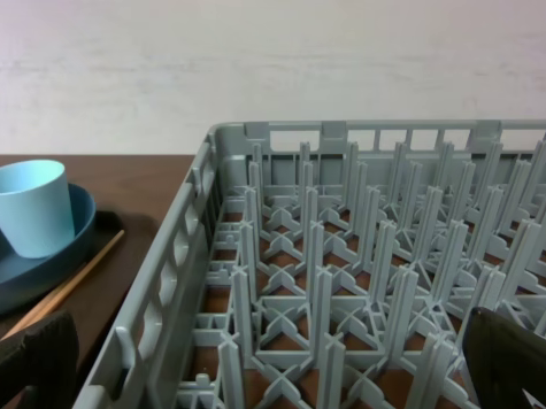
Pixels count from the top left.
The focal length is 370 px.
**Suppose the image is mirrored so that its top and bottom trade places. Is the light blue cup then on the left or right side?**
Left

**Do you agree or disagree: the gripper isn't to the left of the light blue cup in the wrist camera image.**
Agree

